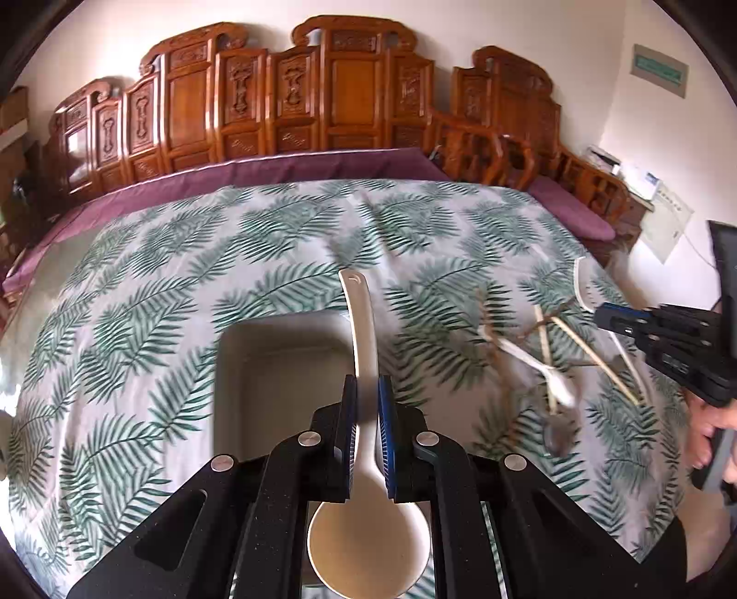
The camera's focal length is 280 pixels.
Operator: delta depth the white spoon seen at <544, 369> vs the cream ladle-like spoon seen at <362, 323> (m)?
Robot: 0.138 m
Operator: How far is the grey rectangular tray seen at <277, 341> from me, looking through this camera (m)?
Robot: 0.254 m
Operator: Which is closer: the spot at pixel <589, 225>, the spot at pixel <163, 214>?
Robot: the spot at pixel <163, 214>
